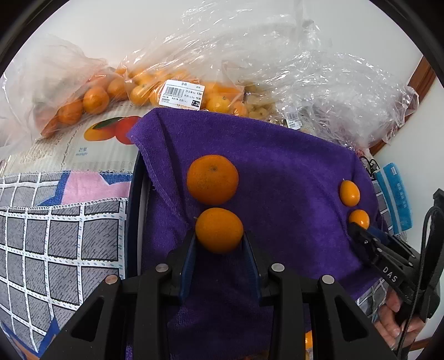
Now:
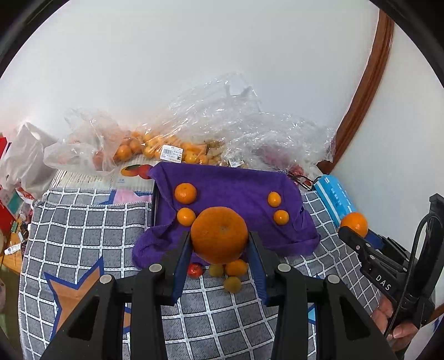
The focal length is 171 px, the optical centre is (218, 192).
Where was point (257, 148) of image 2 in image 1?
[331, 105]
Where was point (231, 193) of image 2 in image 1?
[292, 177]
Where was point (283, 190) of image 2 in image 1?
[356, 177]
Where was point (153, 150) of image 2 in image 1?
[147, 90]
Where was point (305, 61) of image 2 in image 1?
out of view
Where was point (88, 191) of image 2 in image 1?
[30, 179]
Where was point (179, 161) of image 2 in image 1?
[196, 108]
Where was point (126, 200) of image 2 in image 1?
[85, 194]
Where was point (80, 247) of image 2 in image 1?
[25, 292]
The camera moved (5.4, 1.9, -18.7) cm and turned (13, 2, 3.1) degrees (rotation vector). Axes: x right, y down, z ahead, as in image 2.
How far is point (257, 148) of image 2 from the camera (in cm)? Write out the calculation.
Match in image 1: (331, 105)
Lens distortion: too large to triangulate
Depth: about 39.5 cm
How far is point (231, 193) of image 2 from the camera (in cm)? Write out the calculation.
Match in image 1: (292, 177)
Lens distortion: too large to triangulate
Depth: about 38.0 cm
